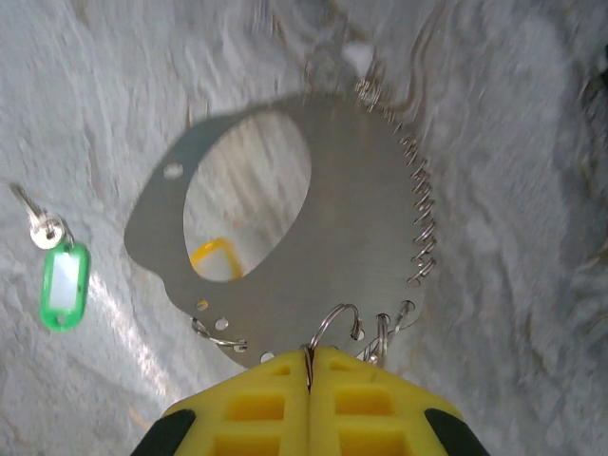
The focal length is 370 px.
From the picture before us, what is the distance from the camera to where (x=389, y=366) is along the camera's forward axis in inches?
8.44

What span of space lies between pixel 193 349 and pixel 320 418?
0.536 feet

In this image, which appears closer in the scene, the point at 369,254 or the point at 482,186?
the point at 369,254

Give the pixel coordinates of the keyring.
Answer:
[346, 307]

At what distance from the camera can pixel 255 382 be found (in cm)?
7.4

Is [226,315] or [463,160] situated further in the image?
[463,160]

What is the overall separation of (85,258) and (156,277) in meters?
0.04

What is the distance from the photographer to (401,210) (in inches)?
8.38

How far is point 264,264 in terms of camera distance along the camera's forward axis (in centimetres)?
21.0

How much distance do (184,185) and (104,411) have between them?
132mm

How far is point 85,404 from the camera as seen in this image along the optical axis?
0.655ft

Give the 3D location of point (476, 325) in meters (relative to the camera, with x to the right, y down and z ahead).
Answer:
(0.102, 0.058, 0.221)

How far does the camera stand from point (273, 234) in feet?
0.71

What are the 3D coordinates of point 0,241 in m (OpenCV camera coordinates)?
(-0.169, 0.007, 0.204)

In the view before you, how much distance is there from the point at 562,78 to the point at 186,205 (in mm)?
252

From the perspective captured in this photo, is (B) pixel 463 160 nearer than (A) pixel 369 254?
No

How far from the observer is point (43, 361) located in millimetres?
200

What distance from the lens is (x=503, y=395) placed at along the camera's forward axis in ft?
0.72
